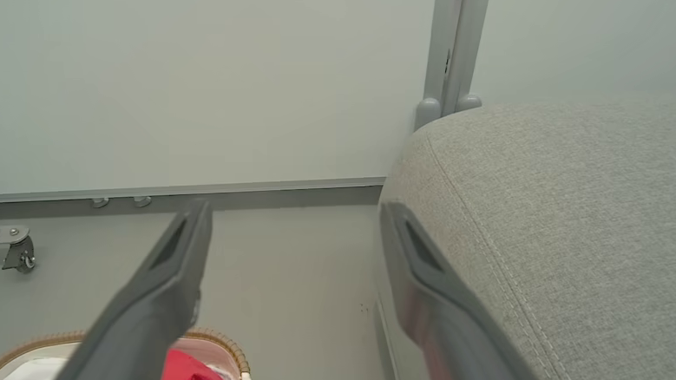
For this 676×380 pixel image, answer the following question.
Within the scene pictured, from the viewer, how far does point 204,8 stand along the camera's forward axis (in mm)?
618

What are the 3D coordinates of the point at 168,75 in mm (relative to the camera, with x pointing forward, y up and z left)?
(670, 189, 279)

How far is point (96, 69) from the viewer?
64.8cm

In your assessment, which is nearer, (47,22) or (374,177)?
(47,22)

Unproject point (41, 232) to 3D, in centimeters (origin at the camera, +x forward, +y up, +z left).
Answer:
(78.8, -8.9, 59.7)

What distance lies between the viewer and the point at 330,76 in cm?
70.4

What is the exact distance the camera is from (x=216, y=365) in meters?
0.456

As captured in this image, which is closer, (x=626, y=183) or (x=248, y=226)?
(x=626, y=183)

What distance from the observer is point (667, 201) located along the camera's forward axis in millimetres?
316

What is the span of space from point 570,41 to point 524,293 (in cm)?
58.0

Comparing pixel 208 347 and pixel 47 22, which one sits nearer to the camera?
pixel 208 347

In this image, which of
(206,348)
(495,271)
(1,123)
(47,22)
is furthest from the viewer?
(1,123)

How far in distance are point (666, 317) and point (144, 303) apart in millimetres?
276

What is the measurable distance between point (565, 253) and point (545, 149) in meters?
0.119

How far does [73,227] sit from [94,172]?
0.460ft

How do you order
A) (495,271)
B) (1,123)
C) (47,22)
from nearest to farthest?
(495,271) < (47,22) < (1,123)

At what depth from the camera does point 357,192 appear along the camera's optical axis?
2.975ft

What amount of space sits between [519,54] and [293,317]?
550 millimetres

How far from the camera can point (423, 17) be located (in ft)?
2.191

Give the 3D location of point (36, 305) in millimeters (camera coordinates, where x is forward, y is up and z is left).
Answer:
(650, -195, 501)

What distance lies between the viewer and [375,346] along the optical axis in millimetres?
616

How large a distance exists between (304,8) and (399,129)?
269 millimetres

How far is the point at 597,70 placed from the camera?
0.749 metres
